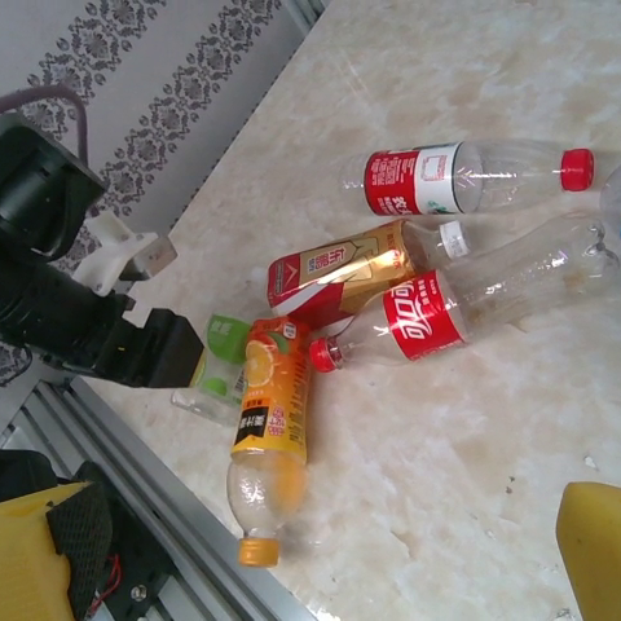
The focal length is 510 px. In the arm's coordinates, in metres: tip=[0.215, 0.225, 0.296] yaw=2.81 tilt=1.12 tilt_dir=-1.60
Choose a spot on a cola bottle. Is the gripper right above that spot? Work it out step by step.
Cola bottle: pixel (434, 317)
Where the gripper would land: (579, 603)
Error right in the image ≈ -0.046 m
Error up in the image ≈ 0.183 m
Image right, in the arm's axes = (cos(yaw), sin(yaw)) = (cos(2.81), sin(2.81)) = (-0.946, 0.326)
Image up, in the arm's axes = (-sin(yaw), cos(yaw)) = (-0.326, -0.946)
Move = error right × image right + error up × image up = -0.046 × (-0.946, 0.326) + 0.183 × (-0.326, -0.946) = (-0.016, -0.188) m
Goal = tip + move = (0.215, 0.225) + (-0.016, -0.188) = (0.199, 0.037) m
Length of the move = √((-0.016)² + (-0.188)²) = 0.189 m
Lined up (within 0.02 m)? 0.189 ≥ 0.02, so no
